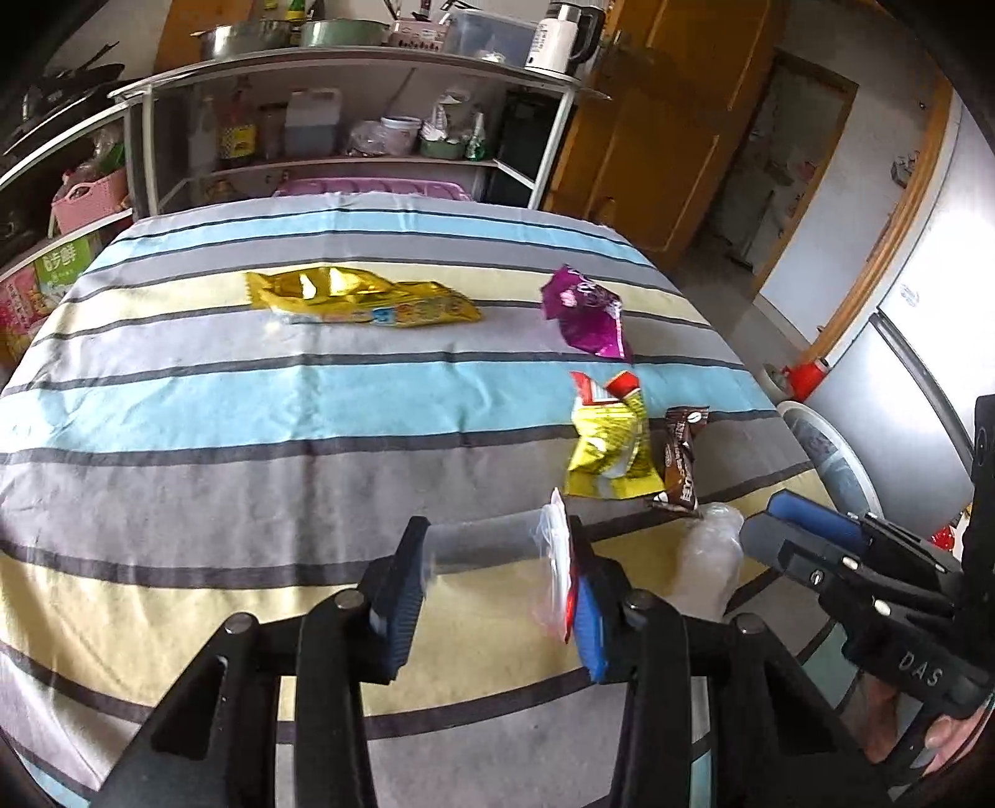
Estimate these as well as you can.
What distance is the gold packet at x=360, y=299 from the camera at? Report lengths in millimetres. 171 millimetres
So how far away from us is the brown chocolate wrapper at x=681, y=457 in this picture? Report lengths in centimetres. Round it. 16 centimetres
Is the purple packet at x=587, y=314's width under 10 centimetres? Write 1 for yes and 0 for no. 1
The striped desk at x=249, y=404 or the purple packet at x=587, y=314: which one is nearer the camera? the striped desk
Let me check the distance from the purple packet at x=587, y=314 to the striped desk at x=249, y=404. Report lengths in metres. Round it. 0.17 metres
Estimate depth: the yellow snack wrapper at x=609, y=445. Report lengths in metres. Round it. 0.15 metres
